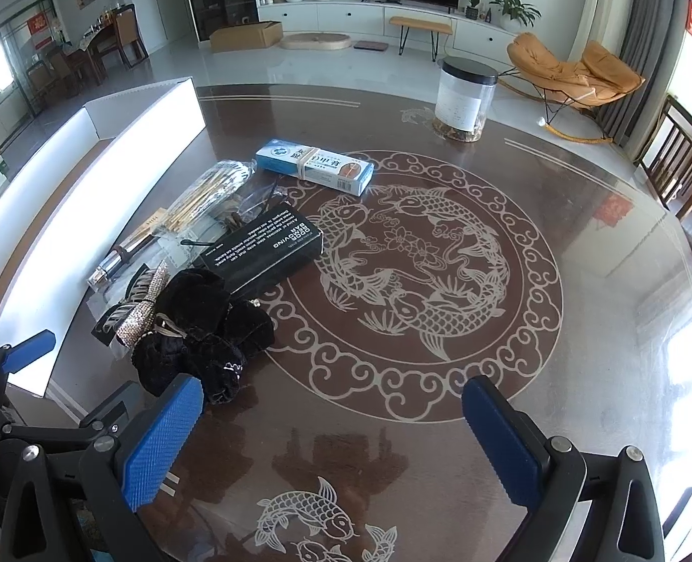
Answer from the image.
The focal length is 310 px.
depth reading for point (376, 543) ... 175 mm.
point (441, 328) depth estimate ... 270 mm.
camera depth of point (458, 341) ... 264 mm.
point (86, 355)–point (514, 183) distance ... 590 mm.
